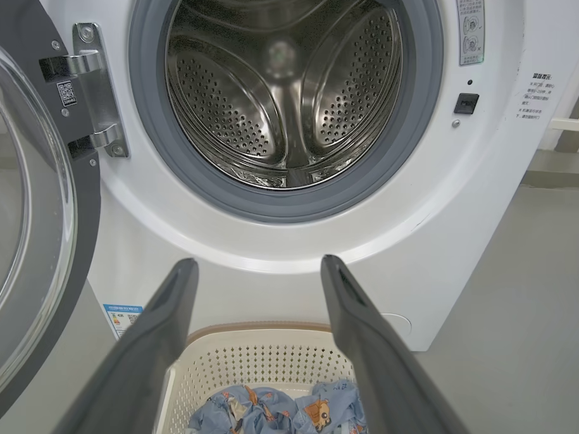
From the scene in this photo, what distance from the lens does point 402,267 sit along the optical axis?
456 millimetres

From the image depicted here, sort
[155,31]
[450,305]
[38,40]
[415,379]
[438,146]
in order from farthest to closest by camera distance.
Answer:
[450,305]
[438,146]
[155,31]
[38,40]
[415,379]

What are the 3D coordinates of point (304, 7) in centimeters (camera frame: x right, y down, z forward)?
(2.5, -36.0, 52.9)

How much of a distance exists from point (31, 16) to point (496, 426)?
0.760m

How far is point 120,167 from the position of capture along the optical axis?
1.170ft

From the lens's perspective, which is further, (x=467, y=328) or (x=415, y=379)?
(x=467, y=328)

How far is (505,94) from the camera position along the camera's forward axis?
1.061 feet

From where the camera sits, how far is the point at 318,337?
49.2cm

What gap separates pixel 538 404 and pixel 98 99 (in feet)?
2.537

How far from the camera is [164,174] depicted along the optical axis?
0.369 m

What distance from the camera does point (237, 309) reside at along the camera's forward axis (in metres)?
0.497

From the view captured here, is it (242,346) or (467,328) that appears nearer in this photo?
(242,346)

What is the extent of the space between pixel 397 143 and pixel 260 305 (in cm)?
30.6

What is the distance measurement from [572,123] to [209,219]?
1453 millimetres

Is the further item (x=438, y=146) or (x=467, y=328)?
(x=467, y=328)

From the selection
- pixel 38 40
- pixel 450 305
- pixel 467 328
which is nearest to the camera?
pixel 38 40

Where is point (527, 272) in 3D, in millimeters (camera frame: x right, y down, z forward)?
(577, 135, 791)

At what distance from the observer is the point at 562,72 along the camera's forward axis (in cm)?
30.6

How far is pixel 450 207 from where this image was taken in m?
0.396

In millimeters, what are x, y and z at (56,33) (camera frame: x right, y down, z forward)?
(-196, -155, 242)

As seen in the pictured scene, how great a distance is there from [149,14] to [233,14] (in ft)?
1.007

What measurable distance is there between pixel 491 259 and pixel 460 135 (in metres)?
0.591

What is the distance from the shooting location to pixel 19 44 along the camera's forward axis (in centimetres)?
20.4
